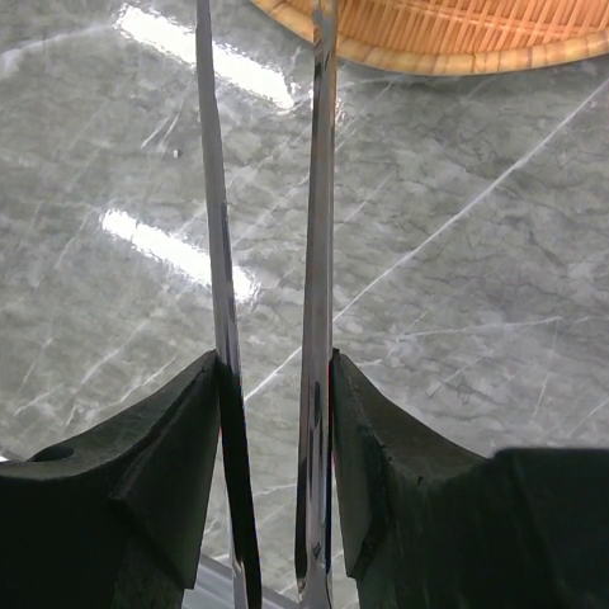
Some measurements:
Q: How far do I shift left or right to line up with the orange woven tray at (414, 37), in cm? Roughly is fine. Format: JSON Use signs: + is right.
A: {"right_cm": 7}
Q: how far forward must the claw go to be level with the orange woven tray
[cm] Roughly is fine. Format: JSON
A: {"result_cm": 18}
